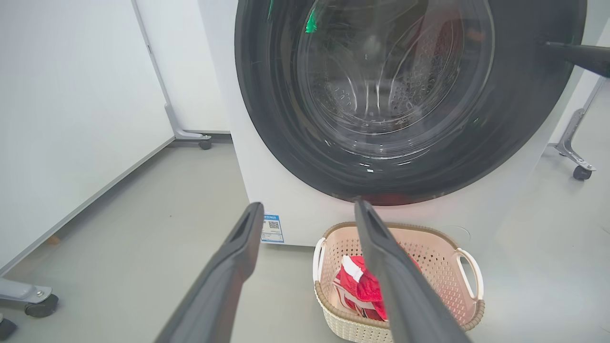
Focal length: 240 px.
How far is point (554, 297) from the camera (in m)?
0.460
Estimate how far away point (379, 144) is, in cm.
43.2
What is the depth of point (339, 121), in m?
0.437
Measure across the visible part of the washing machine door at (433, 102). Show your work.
True size ≈ 42.7 cm
Opposite edges: (244, 102), (555, 102)
Apparent size = 555 - 244 = 311 px
